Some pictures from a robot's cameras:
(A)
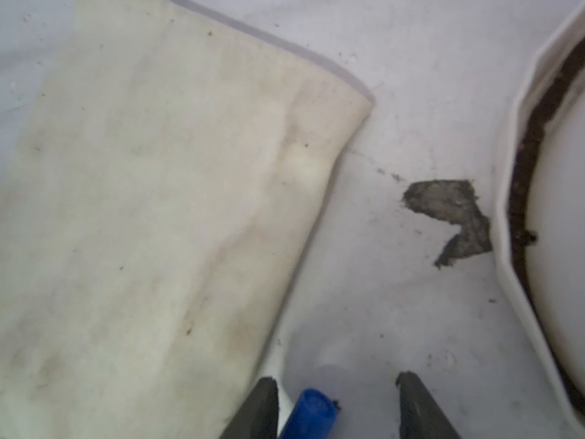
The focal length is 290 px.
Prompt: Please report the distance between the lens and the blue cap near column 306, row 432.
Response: ~9.1 cm

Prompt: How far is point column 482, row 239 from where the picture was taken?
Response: ~8.8 cm

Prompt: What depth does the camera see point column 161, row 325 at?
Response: ~10.3 cm

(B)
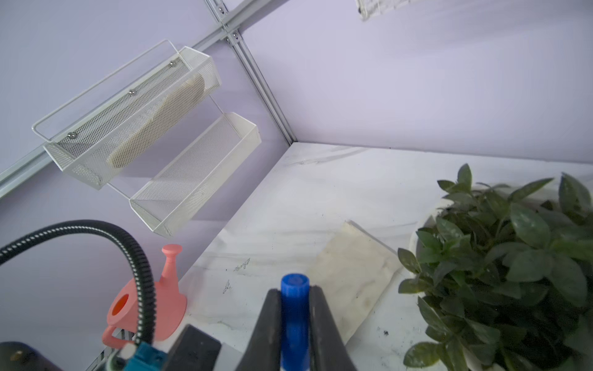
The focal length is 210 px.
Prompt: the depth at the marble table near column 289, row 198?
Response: ~57.8 cm

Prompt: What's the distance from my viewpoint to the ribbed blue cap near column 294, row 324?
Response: ~8.1 cm

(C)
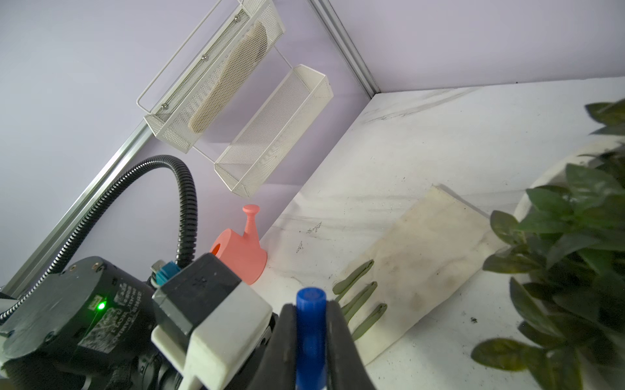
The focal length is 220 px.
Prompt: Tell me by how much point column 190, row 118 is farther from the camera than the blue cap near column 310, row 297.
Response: ~33.4 cm

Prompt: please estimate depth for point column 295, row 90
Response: ~57.7 cm

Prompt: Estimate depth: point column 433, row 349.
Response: ~25.8 cm

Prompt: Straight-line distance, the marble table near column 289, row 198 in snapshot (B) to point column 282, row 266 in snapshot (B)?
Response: ~18.2 cm

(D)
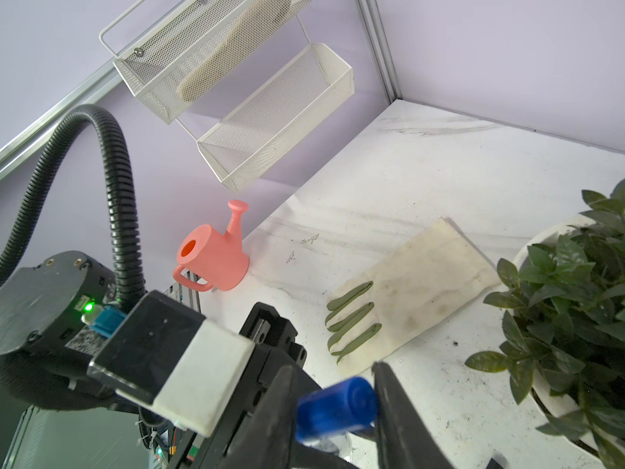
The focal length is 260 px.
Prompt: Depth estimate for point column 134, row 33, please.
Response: ~45.9 cm

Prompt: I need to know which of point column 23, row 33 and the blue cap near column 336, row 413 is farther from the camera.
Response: point column 23, row 33

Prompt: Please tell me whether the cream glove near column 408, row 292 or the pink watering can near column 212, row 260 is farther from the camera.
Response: the pink watering can

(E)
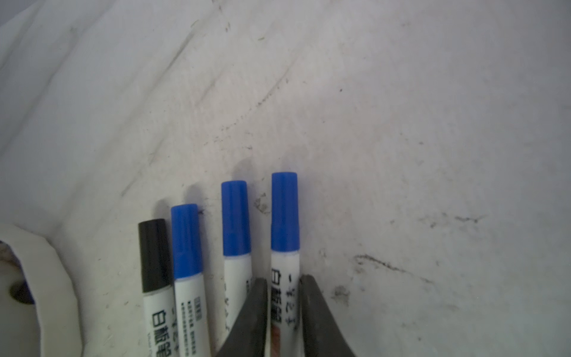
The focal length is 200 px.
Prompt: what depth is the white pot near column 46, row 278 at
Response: ~11.7 cm

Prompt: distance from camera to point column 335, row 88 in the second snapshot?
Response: ~52.0 cm

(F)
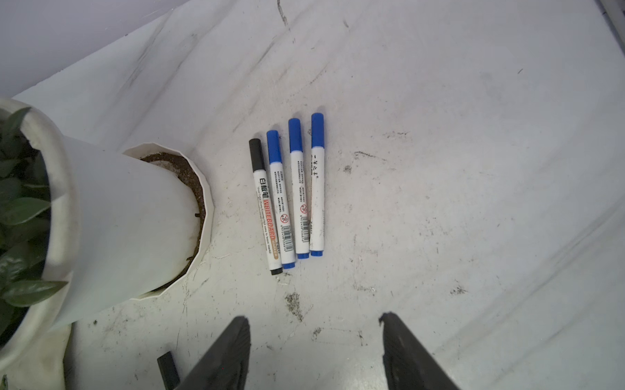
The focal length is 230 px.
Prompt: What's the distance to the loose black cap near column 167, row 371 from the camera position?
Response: ~25.1 cm

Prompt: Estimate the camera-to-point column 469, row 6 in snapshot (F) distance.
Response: ~23.2 cm

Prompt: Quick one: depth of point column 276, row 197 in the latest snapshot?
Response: ~24.1 cm

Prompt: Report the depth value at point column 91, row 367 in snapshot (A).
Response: ~11.0 cm

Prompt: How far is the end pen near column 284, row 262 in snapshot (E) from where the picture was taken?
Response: ~8.9 cm

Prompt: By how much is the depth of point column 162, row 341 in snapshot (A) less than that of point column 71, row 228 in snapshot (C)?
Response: 39.7 cm

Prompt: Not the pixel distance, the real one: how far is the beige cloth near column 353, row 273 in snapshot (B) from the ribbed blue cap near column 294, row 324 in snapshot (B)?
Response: ~30.7 cm

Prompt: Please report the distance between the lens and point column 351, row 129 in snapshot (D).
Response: ~72.7 cm

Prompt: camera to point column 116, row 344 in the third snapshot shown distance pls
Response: ~14.0 cm

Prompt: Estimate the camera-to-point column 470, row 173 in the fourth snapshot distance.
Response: ~44.2 cm

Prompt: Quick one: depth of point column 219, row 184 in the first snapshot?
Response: ~10.7 cm

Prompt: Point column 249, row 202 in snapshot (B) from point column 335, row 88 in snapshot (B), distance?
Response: ~40.1 cm

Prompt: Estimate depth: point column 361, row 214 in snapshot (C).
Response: ~44.7 cm

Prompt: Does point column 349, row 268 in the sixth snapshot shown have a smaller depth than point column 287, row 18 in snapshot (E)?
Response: no

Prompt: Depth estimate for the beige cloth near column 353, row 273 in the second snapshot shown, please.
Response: ~35.4 cm

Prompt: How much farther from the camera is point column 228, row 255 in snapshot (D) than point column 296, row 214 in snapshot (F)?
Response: 35.0 cm

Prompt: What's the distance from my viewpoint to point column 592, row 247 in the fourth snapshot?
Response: ~17.7 cm

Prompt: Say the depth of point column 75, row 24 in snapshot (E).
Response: ~15.8 cm

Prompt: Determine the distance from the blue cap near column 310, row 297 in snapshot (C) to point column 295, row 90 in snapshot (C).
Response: ~57.9 cm

